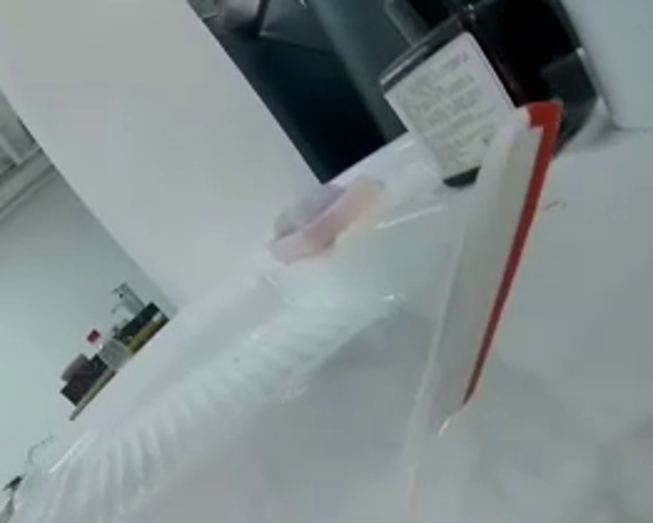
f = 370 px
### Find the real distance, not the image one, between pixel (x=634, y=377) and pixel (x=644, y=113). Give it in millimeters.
Looks like 121 mm.

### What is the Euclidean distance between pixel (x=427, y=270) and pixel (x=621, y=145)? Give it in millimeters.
Around 142 mm.

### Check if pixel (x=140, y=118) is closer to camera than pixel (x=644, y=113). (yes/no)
no

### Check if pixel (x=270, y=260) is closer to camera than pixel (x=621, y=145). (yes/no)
no

